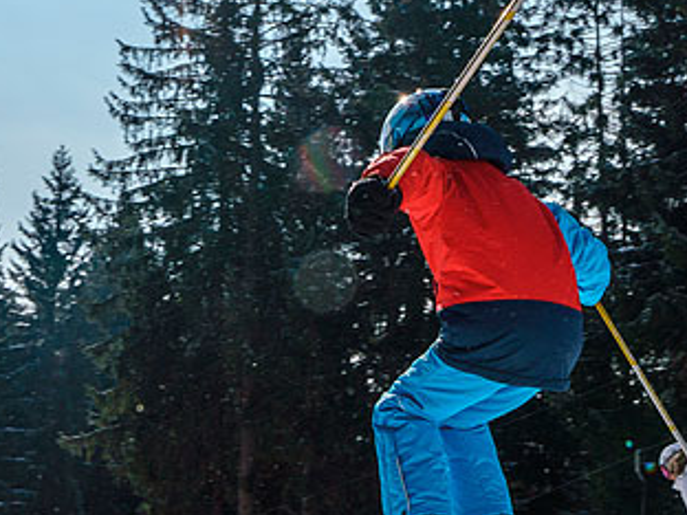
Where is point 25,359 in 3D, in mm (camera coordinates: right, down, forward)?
(-10856, 3660, 39284)

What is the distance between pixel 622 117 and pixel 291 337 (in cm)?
806

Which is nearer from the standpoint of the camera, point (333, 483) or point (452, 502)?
point (452, 502)

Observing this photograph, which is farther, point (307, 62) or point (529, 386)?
point (307, 62)

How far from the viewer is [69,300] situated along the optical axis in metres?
43.7

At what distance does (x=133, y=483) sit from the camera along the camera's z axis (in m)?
22.3

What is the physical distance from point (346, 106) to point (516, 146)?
12.0 feet

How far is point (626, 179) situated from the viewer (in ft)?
65.6

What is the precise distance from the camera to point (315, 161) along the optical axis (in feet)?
73.6

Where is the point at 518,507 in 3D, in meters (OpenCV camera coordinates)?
(3.46, 4.93, 20.78)

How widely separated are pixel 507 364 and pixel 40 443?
118 ft

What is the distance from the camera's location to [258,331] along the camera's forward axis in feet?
70.1

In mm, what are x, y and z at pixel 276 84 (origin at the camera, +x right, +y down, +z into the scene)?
(-1286, -3507, 23165)

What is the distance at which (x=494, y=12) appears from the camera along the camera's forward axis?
79.2 ft

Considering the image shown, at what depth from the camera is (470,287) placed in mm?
4338

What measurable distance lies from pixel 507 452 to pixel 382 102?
7.53 metres

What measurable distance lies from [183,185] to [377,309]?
4601mm

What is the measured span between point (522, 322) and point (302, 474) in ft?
57.2

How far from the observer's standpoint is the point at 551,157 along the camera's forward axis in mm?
23474

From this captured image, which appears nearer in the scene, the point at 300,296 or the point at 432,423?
the point at 432,423

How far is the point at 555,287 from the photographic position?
444 centimetres
